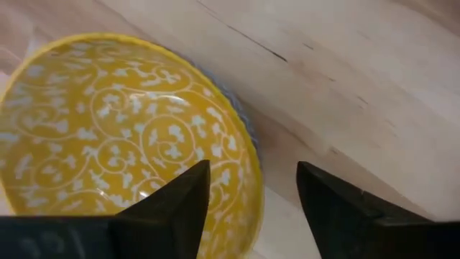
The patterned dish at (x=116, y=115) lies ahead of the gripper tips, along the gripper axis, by 32 mm.
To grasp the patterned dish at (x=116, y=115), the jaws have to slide left.
